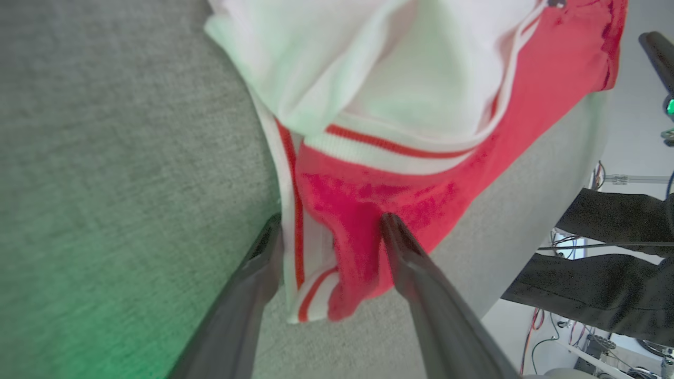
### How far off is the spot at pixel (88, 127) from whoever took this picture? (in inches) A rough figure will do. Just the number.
3

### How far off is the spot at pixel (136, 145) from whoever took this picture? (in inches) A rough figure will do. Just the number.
3

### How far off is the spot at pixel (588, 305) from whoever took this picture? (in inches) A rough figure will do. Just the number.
25

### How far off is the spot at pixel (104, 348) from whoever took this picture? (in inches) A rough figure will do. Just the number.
3

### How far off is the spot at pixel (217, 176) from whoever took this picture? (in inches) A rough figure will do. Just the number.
3

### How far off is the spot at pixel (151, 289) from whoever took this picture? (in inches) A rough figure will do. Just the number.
3

